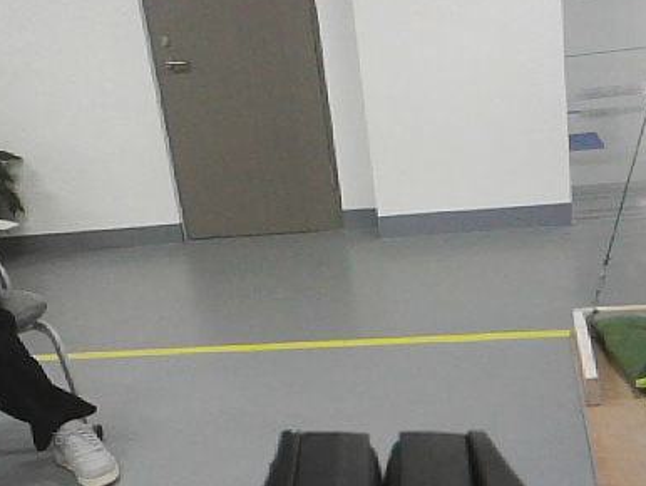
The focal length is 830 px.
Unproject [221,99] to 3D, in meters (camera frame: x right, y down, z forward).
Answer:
(-0.536, -0.763, 4.496)

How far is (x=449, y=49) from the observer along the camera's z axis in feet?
12.875

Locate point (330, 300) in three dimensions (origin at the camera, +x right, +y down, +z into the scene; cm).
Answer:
(3.0, 23.4, 334.6)

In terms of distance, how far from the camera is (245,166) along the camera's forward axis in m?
4.566

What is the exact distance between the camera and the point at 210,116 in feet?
14.886

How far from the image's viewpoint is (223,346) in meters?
3.008

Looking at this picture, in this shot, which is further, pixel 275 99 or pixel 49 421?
pixel 275 99

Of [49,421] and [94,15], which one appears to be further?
[94,15]

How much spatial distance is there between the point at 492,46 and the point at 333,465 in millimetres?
3967

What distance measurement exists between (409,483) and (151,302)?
365.7 cm

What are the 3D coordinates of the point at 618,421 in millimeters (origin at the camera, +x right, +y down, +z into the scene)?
(741, 448, 2024)

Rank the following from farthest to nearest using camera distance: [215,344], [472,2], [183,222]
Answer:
[183,222] > [472,2] > [215,344]

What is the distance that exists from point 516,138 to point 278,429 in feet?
7.278

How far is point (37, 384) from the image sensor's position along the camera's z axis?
2.105 metres

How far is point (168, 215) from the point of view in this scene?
15.551ft

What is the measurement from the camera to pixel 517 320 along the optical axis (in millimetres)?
2827

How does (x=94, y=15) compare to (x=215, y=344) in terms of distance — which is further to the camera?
(x=94, y=15)

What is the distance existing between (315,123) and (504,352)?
2.171 metres

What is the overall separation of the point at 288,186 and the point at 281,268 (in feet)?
2.439

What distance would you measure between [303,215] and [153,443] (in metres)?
2.366

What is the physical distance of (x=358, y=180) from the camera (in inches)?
174.23

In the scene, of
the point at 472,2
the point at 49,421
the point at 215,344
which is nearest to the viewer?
the point at 49,421

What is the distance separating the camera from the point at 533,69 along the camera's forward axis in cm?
385.0
